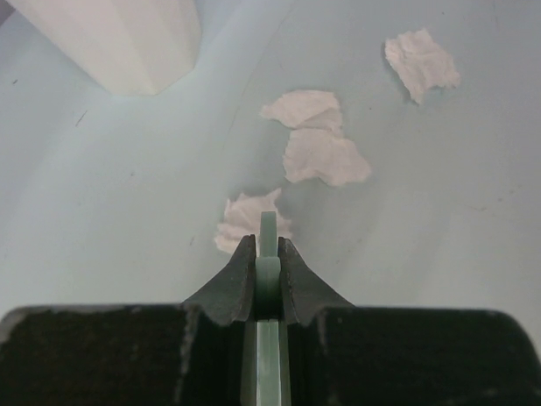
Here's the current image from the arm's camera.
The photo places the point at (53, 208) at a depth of 0.41 metres.
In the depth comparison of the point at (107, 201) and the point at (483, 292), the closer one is the point at (483, 292).
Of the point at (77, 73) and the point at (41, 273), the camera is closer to the point at (41, 273).
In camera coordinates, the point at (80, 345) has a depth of 0.03 metres.
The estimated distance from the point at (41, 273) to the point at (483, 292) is 0.46 metres.
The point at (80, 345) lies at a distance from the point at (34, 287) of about 0.43 metres.
